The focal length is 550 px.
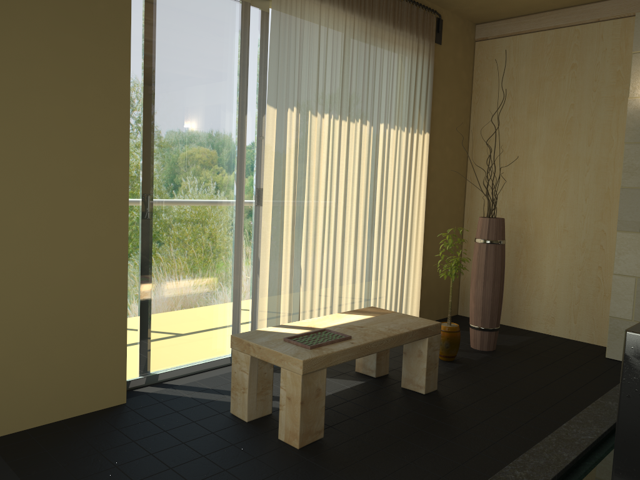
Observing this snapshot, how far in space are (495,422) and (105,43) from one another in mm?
2659

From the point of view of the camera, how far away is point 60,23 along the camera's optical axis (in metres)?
2.46

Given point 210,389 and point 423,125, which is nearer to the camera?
point 210,389

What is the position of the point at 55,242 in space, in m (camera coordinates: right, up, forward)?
(-1.21, -0.05, 2.53)

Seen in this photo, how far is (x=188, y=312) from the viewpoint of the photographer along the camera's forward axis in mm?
3275

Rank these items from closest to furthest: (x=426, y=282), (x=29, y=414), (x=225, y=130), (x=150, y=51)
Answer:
(x=29, y=414)
(x=150, y=51)
(x=225, y=130)
(x=426, y=282)

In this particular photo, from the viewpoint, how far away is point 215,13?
323 centimetres

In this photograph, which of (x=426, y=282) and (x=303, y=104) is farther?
(x=426, y=282)

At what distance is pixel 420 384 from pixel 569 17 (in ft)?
10.5

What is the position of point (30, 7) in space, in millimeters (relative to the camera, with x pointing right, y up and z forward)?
(-1239, 960, 2371)

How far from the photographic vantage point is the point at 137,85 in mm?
2927

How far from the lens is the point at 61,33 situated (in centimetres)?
247

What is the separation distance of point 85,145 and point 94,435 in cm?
132

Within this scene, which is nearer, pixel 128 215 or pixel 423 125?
pixel 128 215

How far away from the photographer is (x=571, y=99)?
4.43m

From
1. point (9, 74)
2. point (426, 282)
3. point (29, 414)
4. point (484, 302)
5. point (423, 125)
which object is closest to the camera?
point (9, 74)

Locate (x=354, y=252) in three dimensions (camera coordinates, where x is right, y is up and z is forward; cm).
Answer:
(25, -15, 401)

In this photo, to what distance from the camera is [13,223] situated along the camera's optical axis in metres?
2.40

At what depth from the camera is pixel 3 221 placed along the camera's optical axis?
2.37 meters

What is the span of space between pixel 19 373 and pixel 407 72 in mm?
3262

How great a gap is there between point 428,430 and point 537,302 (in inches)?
95.2

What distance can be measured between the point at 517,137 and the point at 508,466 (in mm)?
3233

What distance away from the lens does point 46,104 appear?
8.04 ft
